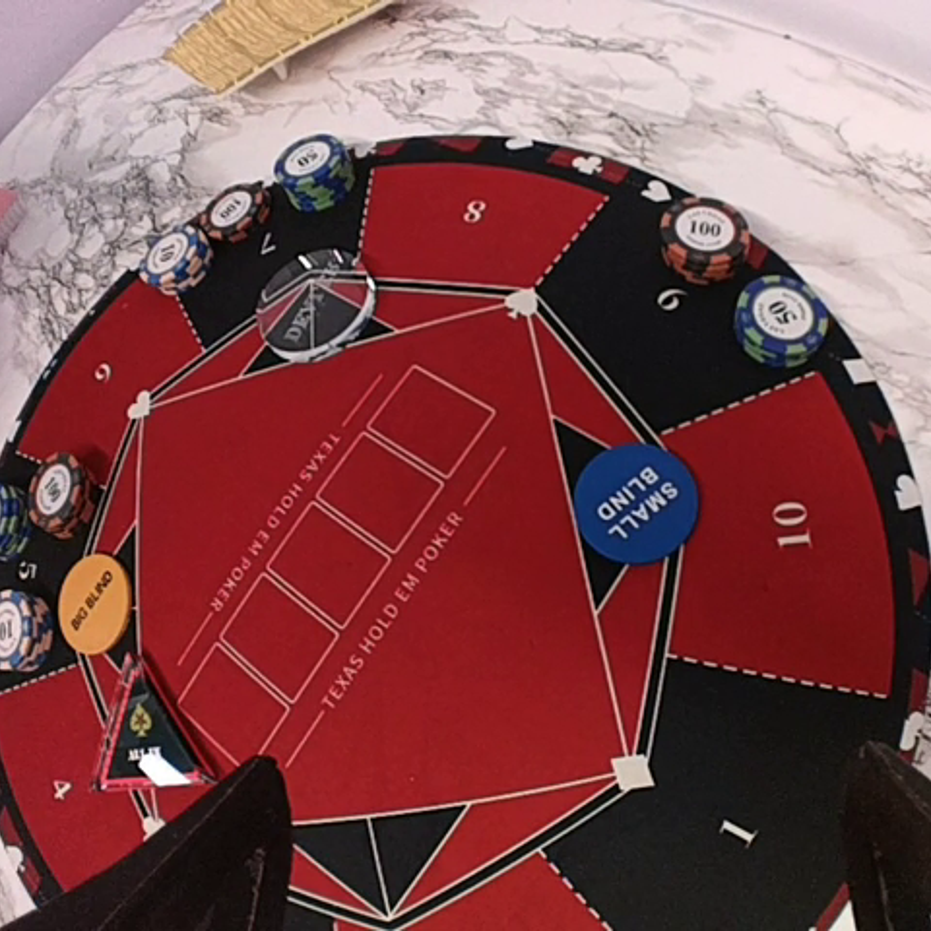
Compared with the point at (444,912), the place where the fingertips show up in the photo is higher.
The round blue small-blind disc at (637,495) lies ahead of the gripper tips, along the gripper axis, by 16.5cm.
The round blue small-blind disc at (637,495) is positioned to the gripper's right.
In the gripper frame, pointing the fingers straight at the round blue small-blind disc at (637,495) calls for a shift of 2.9cm to the right and 3.7cm down.
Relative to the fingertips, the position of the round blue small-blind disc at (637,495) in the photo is higher.
